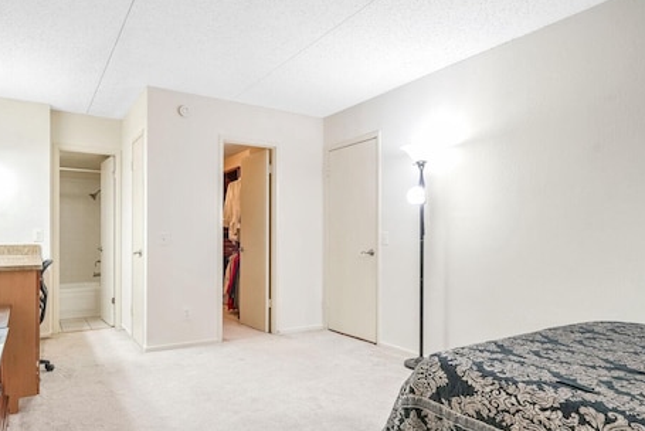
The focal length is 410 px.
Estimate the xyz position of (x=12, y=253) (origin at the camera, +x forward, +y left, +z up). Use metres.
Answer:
(3.65, 3.01, -0.36)

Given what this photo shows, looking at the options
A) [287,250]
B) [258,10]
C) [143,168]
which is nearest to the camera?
[258,10]

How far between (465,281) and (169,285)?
2614 millimetres

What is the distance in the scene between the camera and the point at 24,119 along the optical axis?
391 cm

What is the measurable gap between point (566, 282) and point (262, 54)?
2.65 m

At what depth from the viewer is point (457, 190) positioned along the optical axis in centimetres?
351

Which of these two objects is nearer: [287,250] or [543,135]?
[543,135]

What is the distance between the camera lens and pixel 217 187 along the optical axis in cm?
410

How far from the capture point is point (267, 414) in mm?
2420

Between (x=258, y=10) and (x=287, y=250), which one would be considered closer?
(x=258, y=10)

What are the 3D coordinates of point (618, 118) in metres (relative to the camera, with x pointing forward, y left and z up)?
(2.66, -1.71, 0.56)

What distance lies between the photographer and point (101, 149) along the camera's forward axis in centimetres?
459

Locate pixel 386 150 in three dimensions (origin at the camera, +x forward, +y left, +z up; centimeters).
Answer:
(414, -60, 62)

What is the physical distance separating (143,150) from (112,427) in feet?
8.28

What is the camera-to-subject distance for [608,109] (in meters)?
2.70

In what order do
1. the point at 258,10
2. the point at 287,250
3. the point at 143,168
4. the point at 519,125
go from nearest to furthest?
the point at 258,10 < the point at 519,125 < the point at 143,168 < the point at 287,250

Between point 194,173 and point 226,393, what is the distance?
7.05ft

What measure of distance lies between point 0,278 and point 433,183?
3.27 m

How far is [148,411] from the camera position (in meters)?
2.37

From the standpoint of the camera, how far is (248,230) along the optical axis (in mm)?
4970

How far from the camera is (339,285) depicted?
459 cm

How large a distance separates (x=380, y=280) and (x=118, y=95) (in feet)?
10.3
